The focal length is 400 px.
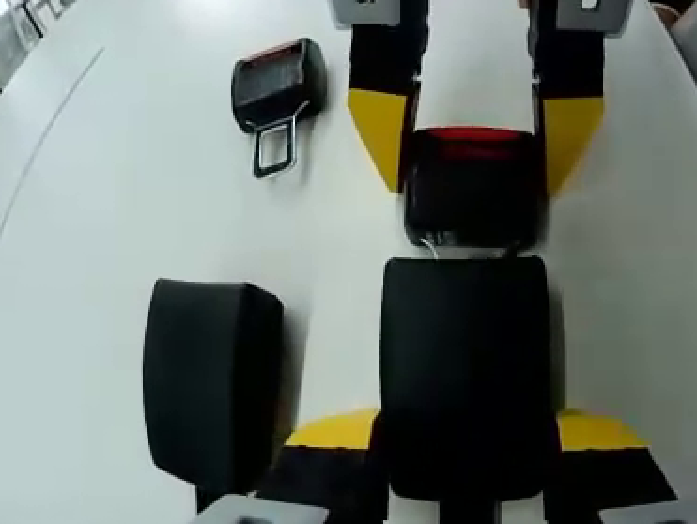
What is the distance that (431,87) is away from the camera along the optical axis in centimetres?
19.3

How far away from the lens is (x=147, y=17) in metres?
0.359

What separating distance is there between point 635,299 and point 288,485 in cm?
13.7

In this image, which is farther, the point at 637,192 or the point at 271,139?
the point at 271,139

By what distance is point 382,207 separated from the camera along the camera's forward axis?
0.563 feet

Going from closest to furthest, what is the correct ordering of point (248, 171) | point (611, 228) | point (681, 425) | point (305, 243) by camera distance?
point (681, 425), point (611, 228), point (305, 243), point (248, 171)

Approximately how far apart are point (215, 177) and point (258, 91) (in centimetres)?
5.1

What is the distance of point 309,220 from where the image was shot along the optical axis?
179mm

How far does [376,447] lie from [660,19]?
315 mm

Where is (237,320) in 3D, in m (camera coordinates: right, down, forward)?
(-0.039, 0.020, 0.136)

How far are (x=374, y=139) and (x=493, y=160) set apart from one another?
0.153ft

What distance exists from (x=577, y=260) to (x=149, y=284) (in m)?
0.203

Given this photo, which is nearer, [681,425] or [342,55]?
[681,425]

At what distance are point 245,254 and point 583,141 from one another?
0.150 m

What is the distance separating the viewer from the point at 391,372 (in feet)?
0.391

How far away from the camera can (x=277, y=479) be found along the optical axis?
0.078 meters

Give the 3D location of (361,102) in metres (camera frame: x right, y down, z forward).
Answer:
(0.003, -0.059, 0.141)

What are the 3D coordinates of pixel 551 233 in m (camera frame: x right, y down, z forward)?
(0.081, -0.011, 0.146)

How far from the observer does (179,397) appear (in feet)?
0.433

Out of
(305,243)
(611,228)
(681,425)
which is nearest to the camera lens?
(681,425)

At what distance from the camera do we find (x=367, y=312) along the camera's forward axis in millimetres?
155

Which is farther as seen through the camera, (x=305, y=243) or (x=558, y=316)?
(x=305, y=243)

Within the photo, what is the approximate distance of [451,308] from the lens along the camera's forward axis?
0.118 metres
